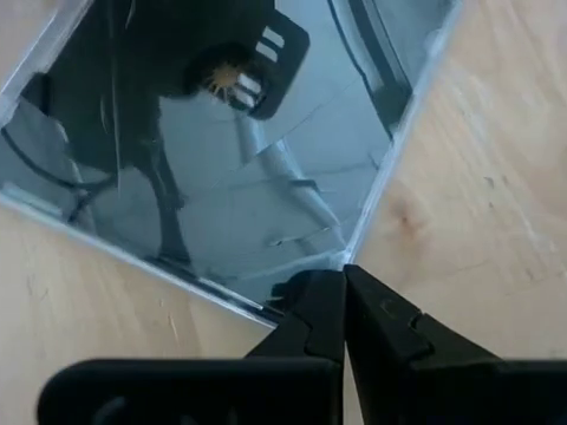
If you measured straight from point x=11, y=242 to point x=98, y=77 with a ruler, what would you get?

0.056 m or so.

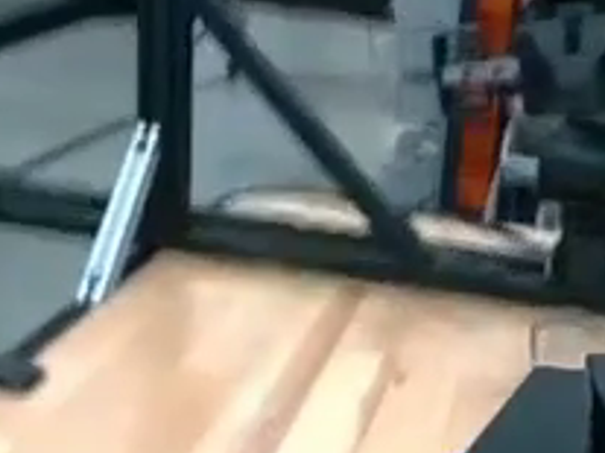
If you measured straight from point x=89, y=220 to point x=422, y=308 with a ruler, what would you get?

0.295 m or so.

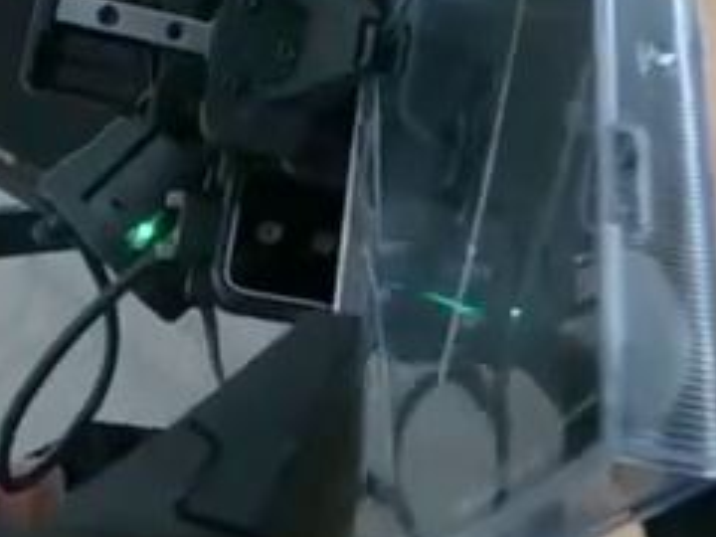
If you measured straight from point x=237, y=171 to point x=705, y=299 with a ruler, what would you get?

0.247 m or so.

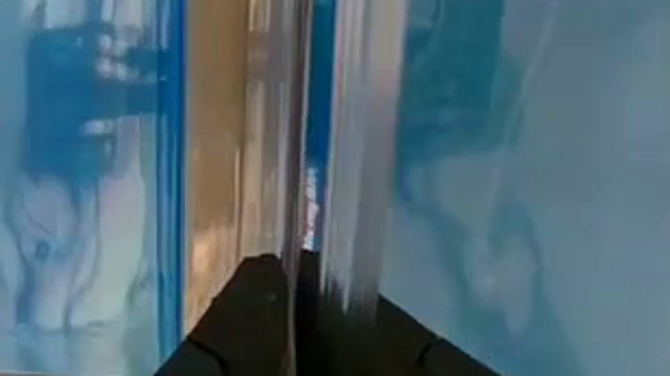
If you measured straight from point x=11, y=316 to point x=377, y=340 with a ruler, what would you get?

0.133 m or so.

